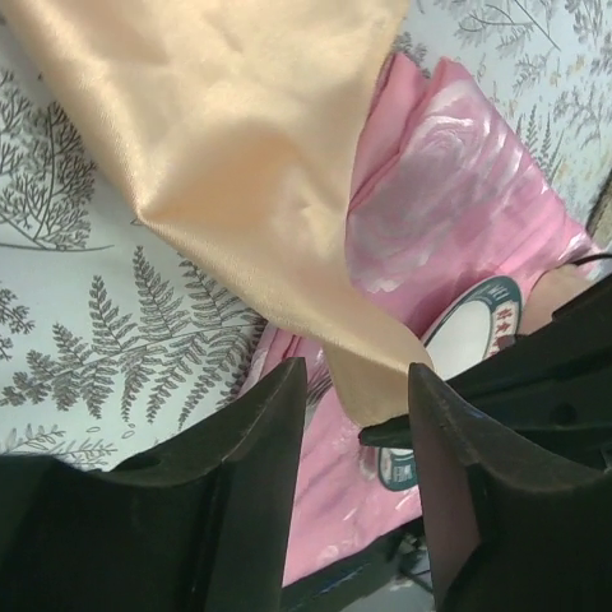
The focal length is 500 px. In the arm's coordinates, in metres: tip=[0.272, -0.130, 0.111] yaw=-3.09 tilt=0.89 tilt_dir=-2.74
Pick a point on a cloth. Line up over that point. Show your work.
Cloth: at (221, 111)
Spot straight below the gripper: (261, 316)
Offset right in the picture: about 0.027 m, after correcting for the viewing angle (in raw pixels, the point is left of the landing spot)
Offset up in the picture: about 0.056 m
Picture right, in the arm's axes = (cos(yaw), sin(yaw)) = (cos(-3.09), sin(-3.09)) = (-0.999, -0.052)
Picture up, in the arm's axes = (-sin(yaw), cos(yaw)) = (0.052, -0.999)
Move = offset right * picture right + offset up * picture up = 0.027 * (-0.999, -0.052) + 0.056 * (0.052, -0.999) = (-0.024, -0.057) m
New position = tip + move = (0.272, -0.130) + (-0.024, -0.057) = (0.248, -0.187) m
Distance to move = sqrt((-0.024)^2 + (-0.057)^2) = 0.062 m
Already lined up (within 0.02 m)? 0.062 >= 0.02, so no
